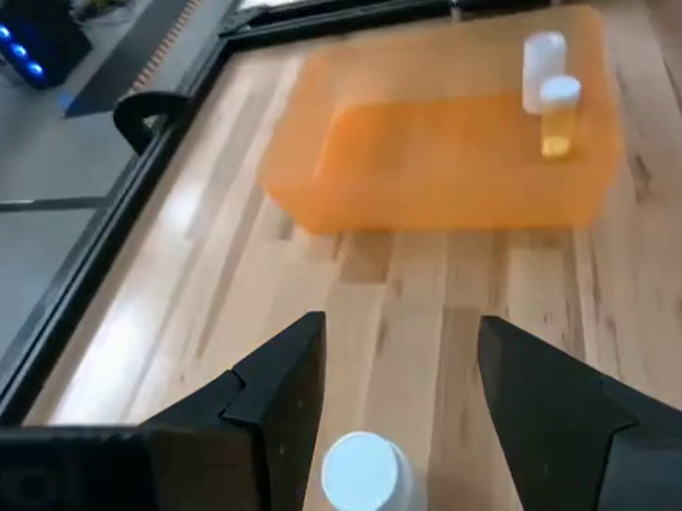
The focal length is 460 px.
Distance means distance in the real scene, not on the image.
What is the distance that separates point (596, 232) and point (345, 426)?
0.712 feet

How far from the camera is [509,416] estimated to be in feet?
0.28

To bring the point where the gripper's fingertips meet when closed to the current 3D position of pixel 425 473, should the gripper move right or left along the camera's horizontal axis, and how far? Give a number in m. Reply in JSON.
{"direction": "right", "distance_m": 0.032}

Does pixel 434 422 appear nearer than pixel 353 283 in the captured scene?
Yes

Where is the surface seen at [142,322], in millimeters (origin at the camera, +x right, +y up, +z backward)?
(-167, -57, -397)

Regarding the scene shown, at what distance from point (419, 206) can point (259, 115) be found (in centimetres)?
28.0

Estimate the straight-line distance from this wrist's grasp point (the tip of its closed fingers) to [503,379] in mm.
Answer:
26

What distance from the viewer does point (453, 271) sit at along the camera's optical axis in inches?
13.00

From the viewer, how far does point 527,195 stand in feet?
0.98

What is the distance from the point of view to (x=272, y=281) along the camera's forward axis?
0.38 meters

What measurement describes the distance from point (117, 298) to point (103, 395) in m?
0.09

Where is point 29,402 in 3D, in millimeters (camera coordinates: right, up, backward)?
(-251, -119, -382)

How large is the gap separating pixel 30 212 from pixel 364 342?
8.297 feet

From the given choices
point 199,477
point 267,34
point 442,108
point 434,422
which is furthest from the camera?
point 267,34

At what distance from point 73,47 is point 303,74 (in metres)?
3.42

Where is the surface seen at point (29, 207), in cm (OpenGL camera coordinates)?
(-153.8, 23.6, -235.0)

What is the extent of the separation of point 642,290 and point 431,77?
27.0 centimetres

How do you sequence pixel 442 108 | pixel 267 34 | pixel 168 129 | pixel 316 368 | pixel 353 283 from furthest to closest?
pixel 267 34 → pixel 168 129 → pixel 442 108 → pixel 353 283 → pixel 316 368

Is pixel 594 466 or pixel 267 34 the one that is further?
pixel 267 34

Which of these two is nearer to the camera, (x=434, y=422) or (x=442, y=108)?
(x=434, y=422)

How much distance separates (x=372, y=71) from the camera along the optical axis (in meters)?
0.45

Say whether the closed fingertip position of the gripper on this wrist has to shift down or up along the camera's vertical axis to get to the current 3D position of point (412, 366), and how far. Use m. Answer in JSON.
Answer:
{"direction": "down", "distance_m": 0.053}

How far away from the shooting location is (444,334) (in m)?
0.30

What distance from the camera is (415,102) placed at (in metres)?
0.46

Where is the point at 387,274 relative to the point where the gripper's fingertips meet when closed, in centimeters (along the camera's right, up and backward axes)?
(1.9, 0.6, -23.9)

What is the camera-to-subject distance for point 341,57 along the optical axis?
447 mm

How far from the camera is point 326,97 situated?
18.31 inches
